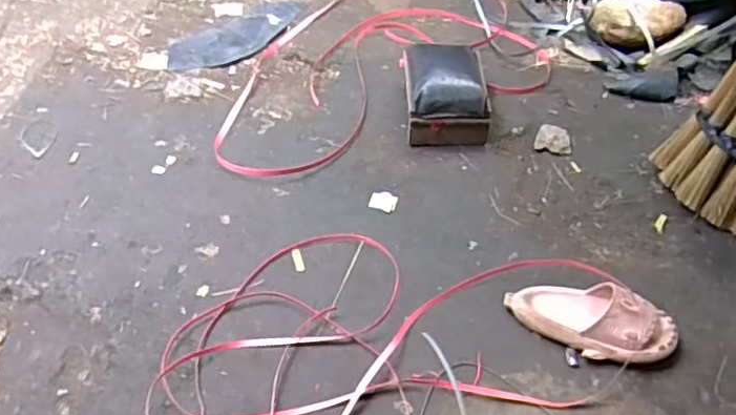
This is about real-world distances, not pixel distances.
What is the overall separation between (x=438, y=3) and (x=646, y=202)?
0.82 m

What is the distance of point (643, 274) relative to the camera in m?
1.11

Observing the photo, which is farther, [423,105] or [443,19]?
[443,19]

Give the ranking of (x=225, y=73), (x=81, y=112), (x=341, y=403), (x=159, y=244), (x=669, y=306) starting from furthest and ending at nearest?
(x=225, y=73), (x=81, y=112), (x=159, y=244), (x=669, y=306), (x=341, y=403)

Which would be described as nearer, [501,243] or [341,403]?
[341,403]

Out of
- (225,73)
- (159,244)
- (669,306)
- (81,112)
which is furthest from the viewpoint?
(225,73)

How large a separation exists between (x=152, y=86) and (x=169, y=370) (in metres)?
0.79

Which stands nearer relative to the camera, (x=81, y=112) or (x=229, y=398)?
(x=229, y=398)

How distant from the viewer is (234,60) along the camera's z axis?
1.60 m

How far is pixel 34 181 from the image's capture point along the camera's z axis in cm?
128.3

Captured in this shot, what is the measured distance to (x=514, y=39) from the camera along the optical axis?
1.57m

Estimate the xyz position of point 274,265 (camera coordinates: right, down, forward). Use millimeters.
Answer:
(-168, 104, 1139)

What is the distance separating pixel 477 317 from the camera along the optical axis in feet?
3.44

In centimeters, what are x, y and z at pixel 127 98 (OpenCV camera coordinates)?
(-55.6, -25.3, 146.9)

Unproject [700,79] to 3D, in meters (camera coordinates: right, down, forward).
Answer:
(0.764, -0.294, 1.413)

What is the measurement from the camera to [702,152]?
3.715ft

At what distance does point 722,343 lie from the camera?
3.326 feet

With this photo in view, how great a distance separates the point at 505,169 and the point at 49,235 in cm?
89.7

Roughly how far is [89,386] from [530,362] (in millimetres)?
692

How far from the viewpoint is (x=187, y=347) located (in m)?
1.02

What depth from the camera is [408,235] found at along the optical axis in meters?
1.18

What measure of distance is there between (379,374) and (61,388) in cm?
49.3

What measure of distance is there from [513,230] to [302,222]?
1.329 ft
